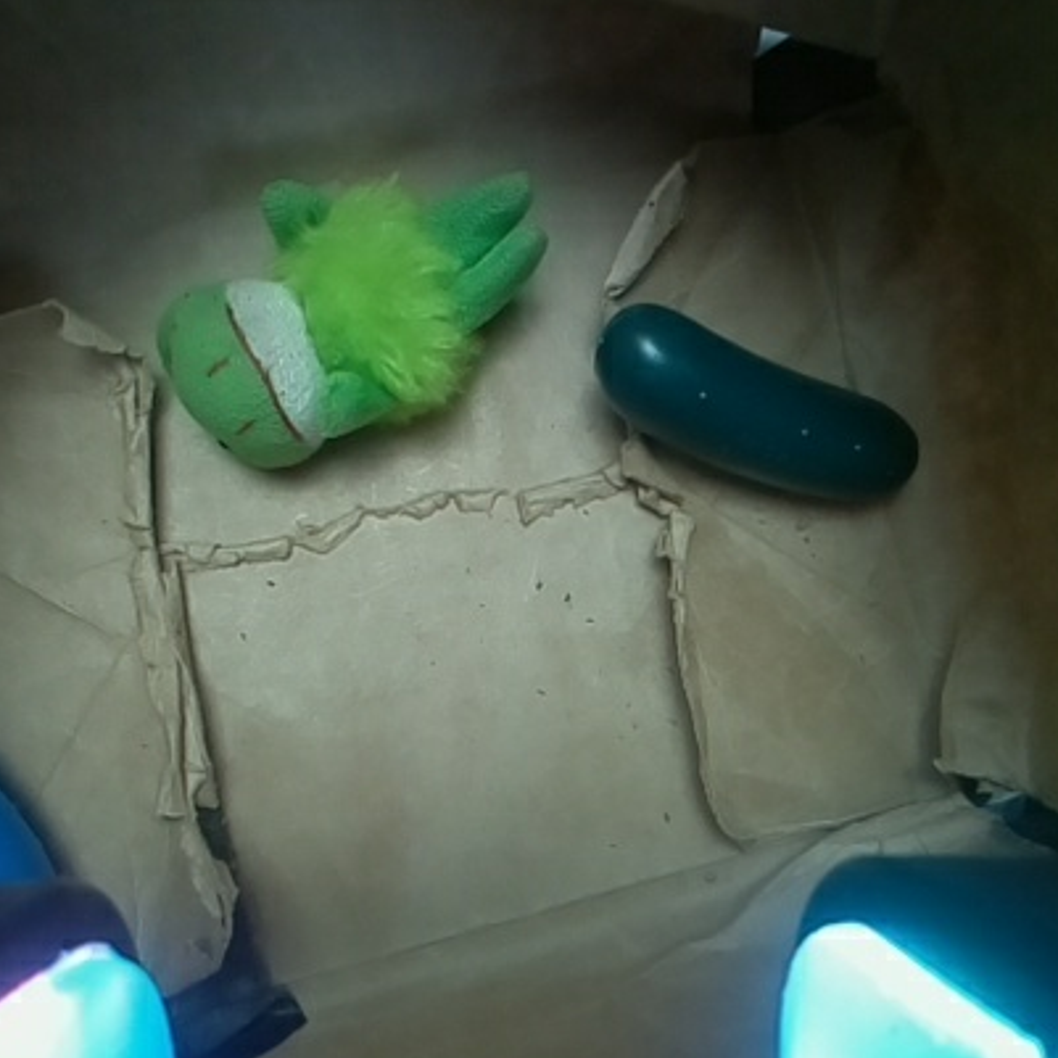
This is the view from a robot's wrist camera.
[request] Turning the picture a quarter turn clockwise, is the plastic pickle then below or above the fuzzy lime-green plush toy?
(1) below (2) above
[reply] 1
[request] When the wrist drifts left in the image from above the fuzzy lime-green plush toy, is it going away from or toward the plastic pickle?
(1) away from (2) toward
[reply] 1
